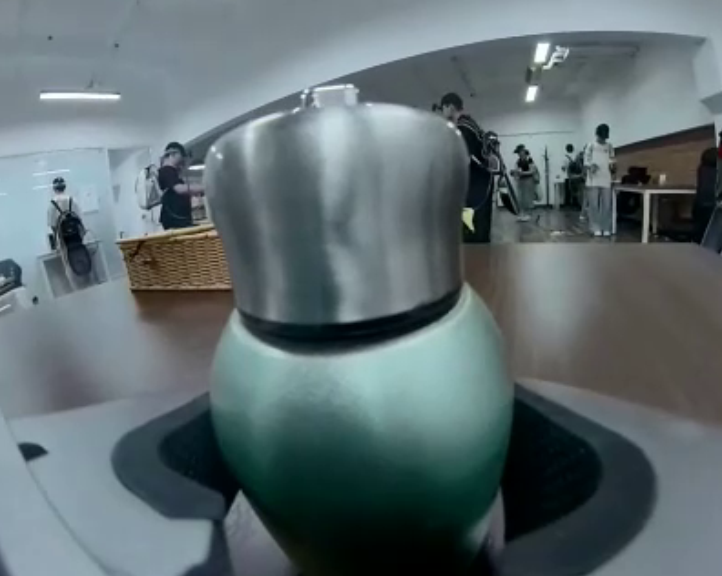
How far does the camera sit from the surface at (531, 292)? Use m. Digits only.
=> 0.29
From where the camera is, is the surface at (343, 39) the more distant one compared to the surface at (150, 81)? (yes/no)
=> no
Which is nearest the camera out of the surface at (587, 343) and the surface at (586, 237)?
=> surface at (587, 343)
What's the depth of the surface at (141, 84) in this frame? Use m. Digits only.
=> 3.47
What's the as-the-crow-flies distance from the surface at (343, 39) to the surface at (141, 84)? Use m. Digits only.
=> 4.17
